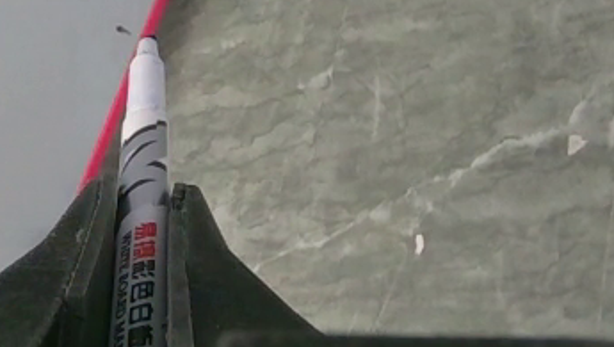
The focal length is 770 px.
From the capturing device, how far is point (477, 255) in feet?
1.093

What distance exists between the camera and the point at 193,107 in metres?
0.366

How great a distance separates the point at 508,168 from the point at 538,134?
1.9 cm

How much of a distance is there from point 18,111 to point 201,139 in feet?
0.285

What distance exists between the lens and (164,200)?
0.441 feet

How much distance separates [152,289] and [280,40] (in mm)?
263

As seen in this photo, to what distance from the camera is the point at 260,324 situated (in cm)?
8.4

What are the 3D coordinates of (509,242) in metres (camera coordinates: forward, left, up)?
(0.332, -0.079, -0.027)

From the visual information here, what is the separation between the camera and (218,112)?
363 millimetres

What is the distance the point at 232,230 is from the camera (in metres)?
0.353

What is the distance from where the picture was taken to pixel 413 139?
0.345 metres

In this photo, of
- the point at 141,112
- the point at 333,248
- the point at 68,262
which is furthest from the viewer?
the point at 333,248

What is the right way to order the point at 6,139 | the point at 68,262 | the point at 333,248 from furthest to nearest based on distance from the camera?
the point at 333,248, the point at 6,139, the point at 68,262

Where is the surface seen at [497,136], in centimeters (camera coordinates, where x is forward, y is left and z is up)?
(33.9, -7.7, 1.6)

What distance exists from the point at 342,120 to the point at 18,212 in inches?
5.89

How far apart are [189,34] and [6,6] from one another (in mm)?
96

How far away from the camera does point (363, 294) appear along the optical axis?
13.33 inches

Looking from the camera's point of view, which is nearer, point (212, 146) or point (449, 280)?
point (449, 280)

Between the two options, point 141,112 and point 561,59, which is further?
point 561,59

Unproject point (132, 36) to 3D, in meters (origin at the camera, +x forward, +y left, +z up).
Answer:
(0.348, 0.081, 0.063)

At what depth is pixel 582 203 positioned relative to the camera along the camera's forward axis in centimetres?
32.9

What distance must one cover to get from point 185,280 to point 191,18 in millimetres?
296

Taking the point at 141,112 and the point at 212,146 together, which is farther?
the point at 212,146
